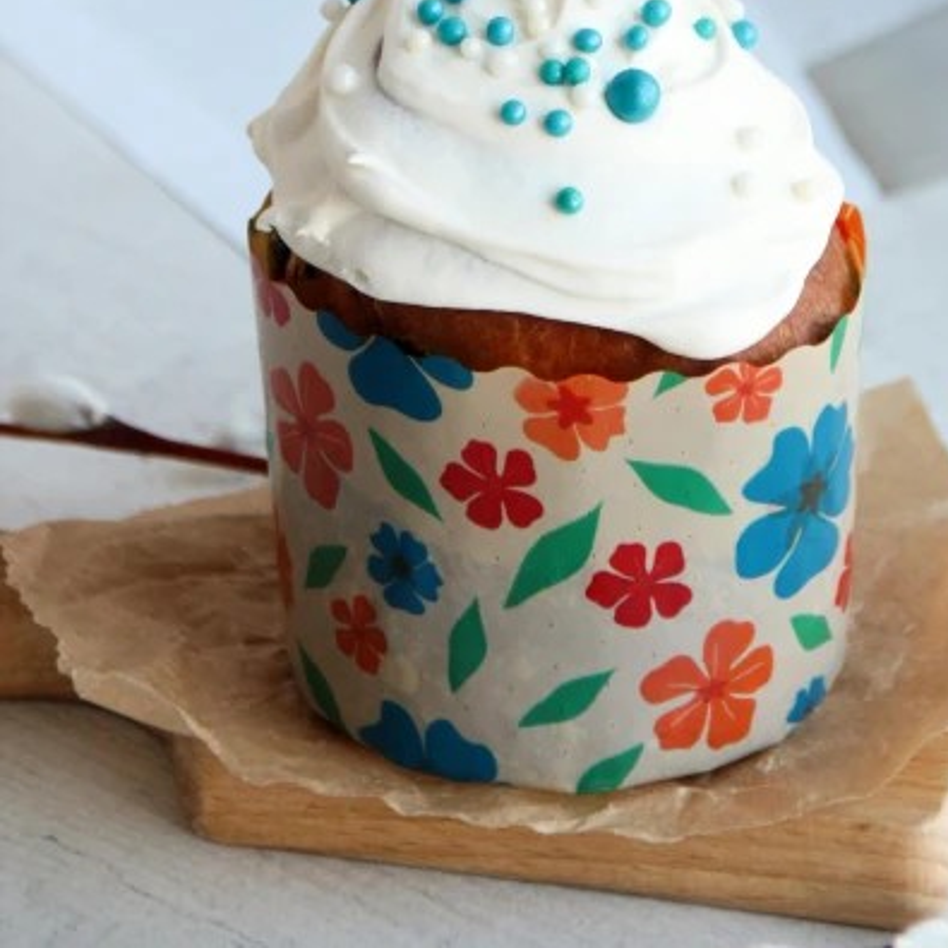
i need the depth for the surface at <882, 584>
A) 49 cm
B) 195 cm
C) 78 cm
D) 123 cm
A)
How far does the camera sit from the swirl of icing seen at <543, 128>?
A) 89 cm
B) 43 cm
B)
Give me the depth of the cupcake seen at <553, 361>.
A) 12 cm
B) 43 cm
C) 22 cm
B)
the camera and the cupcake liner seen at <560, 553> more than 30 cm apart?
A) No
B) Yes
B)
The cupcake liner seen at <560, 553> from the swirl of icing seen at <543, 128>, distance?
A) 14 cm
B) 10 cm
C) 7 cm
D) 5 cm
D)
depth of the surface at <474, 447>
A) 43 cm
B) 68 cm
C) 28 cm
A)
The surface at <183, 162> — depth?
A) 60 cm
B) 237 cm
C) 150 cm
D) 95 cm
A)
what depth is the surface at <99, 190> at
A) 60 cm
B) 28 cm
A)
